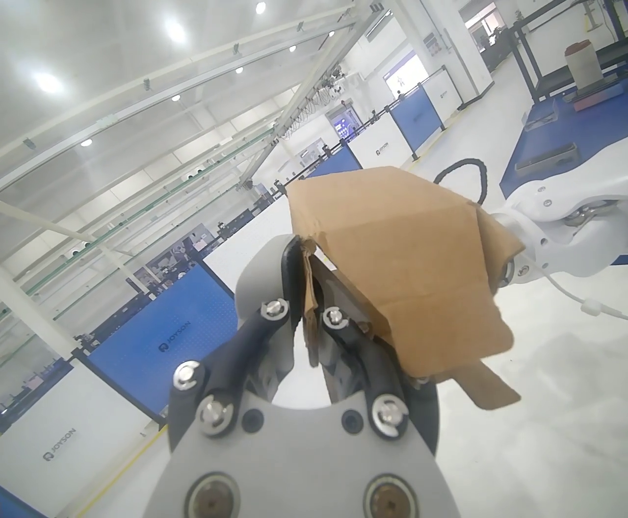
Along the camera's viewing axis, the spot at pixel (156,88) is 3758 mm out.
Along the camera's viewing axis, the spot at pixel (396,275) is 82 mm out.
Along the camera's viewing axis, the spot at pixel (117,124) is 3893 mm out.
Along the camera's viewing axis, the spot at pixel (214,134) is 5548 mm out.
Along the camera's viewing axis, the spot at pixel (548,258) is 204 mm out.
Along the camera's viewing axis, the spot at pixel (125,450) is 2321 mm out.
